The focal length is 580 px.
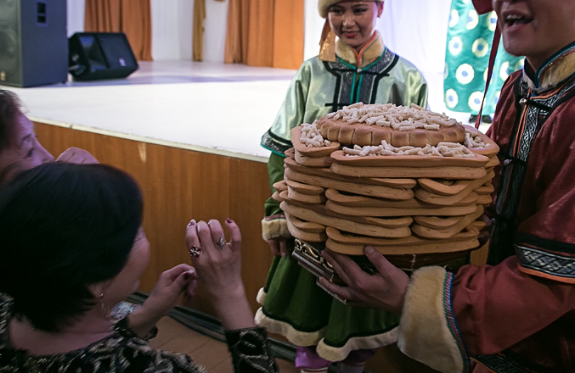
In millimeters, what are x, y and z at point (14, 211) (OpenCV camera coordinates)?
(-367, 33, 815)

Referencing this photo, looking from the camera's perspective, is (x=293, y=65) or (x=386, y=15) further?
(x=293, y=65)

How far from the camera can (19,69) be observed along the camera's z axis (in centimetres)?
476

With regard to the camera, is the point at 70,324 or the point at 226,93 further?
the point at 226,93

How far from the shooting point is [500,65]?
3304 mm

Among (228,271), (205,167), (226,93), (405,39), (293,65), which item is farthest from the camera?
(293,65)

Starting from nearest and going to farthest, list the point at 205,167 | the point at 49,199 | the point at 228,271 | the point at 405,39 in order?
the point at 49,199 < the point at 228,271 < the point at 205,167 < the point at 405,39

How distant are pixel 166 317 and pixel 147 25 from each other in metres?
6.83

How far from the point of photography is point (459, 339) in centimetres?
78

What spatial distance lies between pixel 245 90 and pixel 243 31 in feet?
12.0

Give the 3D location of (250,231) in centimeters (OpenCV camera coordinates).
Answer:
(-14, 18, 231)

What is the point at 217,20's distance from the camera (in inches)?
345

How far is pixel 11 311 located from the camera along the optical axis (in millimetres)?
940

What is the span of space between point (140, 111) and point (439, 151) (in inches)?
113

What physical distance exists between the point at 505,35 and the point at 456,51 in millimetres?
2764

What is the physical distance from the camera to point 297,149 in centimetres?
84

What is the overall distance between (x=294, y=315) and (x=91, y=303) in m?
0.96

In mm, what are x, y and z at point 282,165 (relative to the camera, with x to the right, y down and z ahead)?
(-13, -61, 1676)

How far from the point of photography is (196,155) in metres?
2.41

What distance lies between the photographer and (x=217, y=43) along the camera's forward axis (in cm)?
883

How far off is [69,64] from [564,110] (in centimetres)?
546

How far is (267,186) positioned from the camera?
2218 mm
